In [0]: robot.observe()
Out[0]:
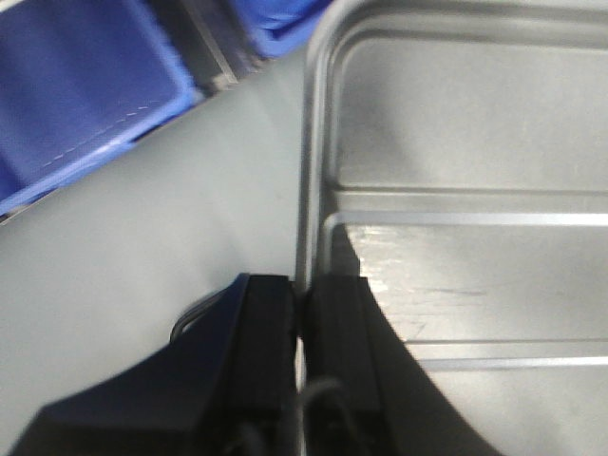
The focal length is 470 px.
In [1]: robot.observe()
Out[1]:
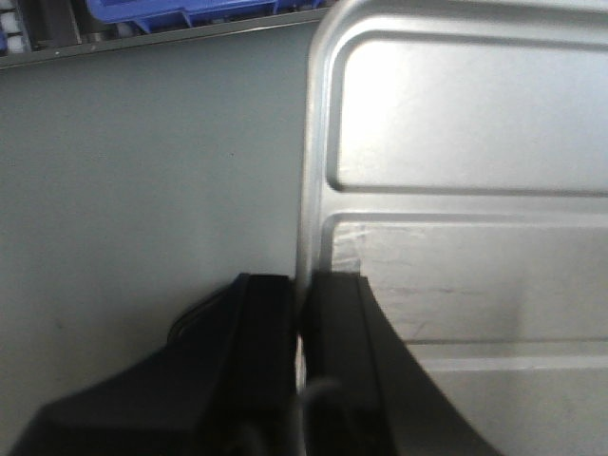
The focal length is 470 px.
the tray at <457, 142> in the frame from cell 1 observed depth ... 12.6cm
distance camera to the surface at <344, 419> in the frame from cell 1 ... 6.8cm
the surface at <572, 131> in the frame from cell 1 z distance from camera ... 12.9cm
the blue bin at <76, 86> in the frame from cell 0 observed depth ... 77.8cm
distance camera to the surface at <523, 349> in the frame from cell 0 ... 15.2cm
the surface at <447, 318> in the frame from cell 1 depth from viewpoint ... 14.2cm
